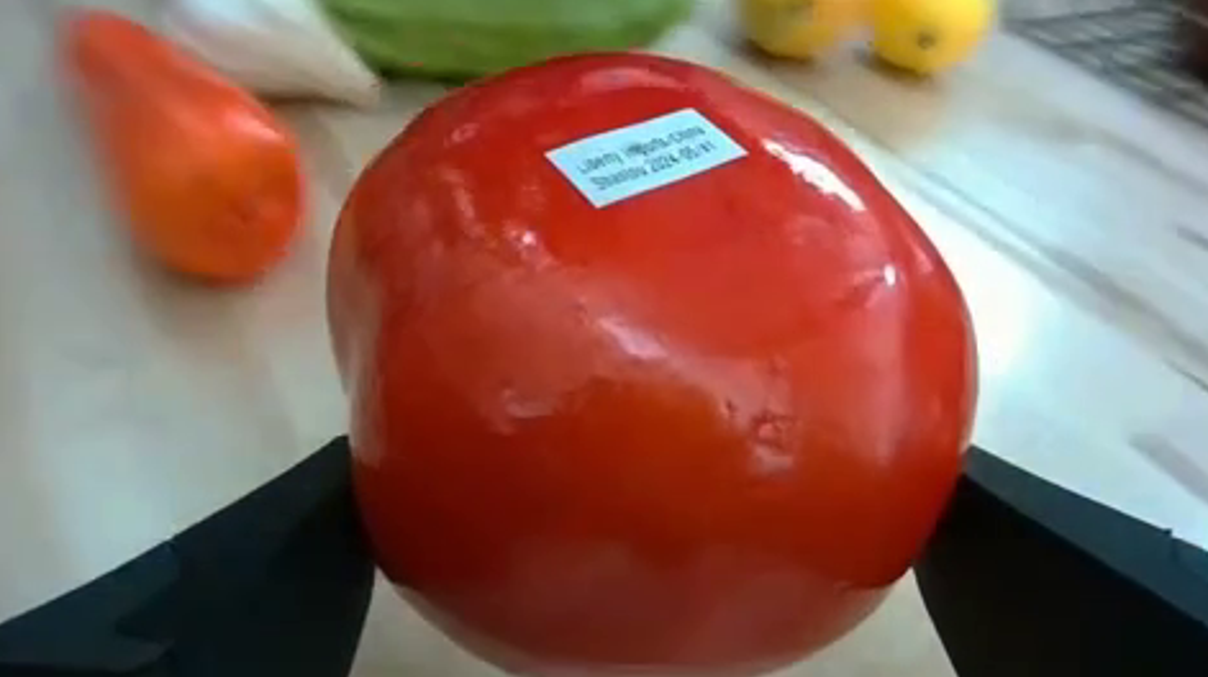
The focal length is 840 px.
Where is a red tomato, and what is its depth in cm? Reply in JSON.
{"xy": [650, 357], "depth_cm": 7.6}
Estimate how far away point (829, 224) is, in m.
0.085
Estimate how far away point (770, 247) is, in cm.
8.3
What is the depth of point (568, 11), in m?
0.276
